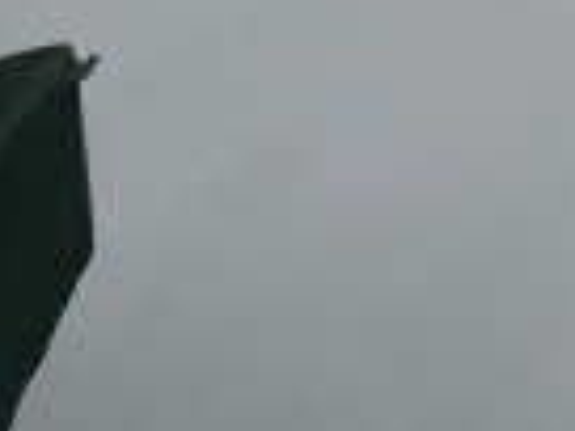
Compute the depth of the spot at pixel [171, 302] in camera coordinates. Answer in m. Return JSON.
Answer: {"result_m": 0.191}
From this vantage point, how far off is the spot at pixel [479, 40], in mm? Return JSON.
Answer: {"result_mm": 238}
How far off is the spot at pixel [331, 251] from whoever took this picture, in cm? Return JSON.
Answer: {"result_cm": 19.9}
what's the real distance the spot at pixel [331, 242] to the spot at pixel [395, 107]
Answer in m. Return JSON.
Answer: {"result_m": 0.043}
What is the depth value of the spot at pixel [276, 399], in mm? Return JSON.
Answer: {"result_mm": 179}
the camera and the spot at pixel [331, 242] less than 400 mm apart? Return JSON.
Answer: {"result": true}
